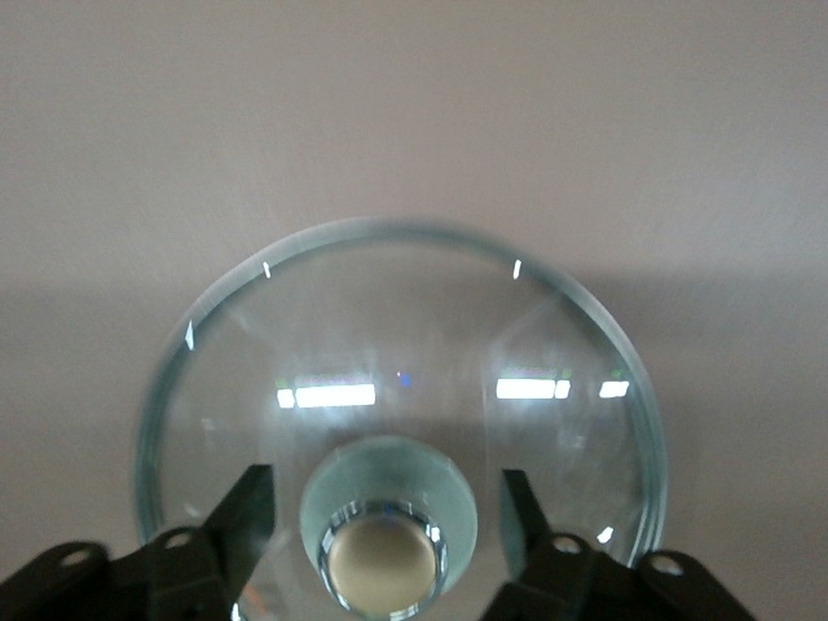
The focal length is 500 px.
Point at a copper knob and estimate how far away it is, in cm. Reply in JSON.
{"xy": [384, 556], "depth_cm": 15.5}
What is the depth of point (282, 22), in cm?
21.6
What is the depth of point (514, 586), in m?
0.090
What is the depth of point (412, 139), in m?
0.219
